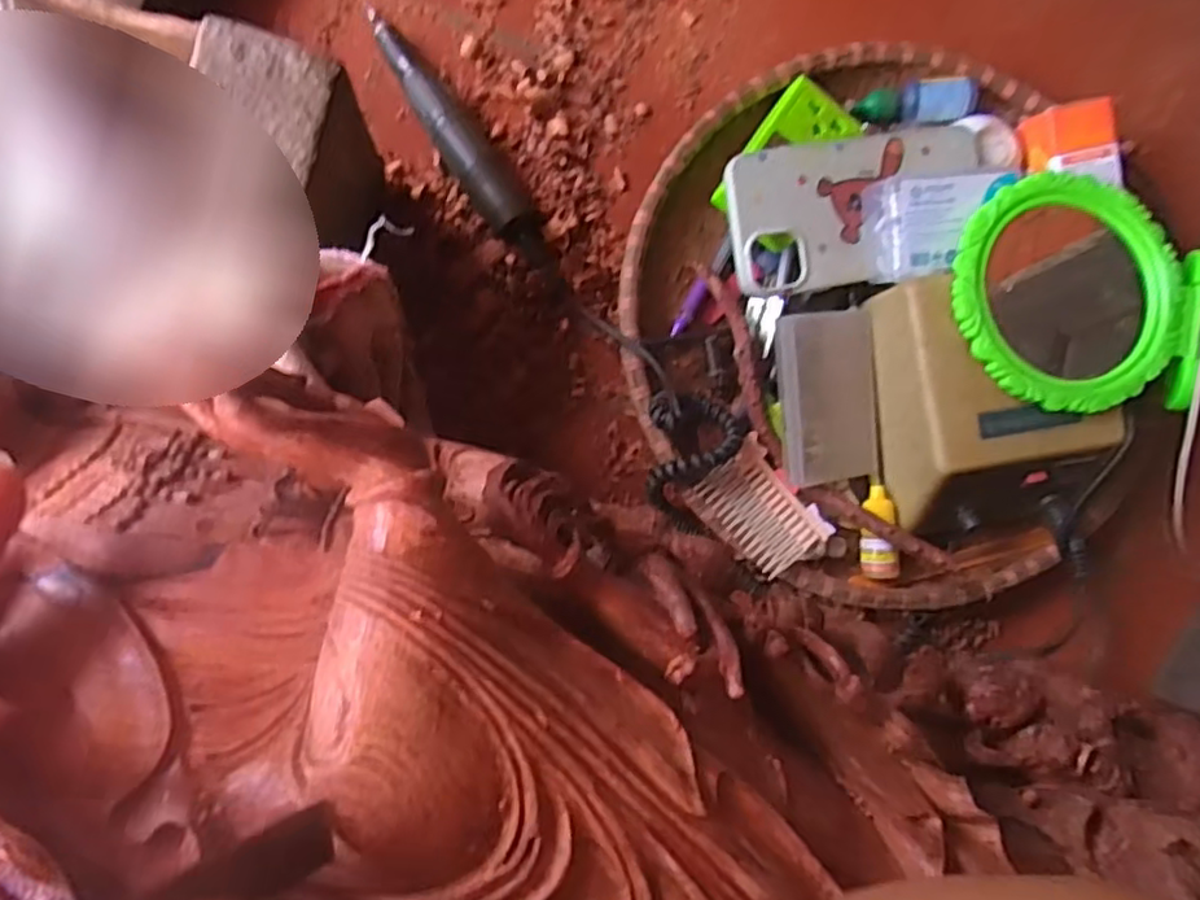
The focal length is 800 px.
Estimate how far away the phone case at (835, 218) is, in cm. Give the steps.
Edge pixels: (727, 205), (983, 171)
Physical span ≈ 14.9 cm
Span in pixels = √((983 - 727)² + (205 - 171)²) = 258 px
Distance = focal length × physical span / span in pixels = 800 × 14.9 / 258 = 46.2 cm
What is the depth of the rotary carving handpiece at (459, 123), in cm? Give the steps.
Edge pixels: (368, 8), (520, 221)
Physical span ≈ 15.4 cm
Span in pixels = √((520 - 368)² + (221 - 8)²) = 262 px
Distance = focal length × physical span / span in pixels = 800 × 15.4 / 262 = 47.0 cm
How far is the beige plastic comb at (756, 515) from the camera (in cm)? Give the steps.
Edge pixels: (722, 464), (805, 560)
Physical span ≈ 7.3 cm
Span in pixels = √((805 - 722)² + (560 - 464)²) = 127 px
Distance = focal length × physical span / span in pixels = 800 × 7.3 / 127 = 46.0 cm
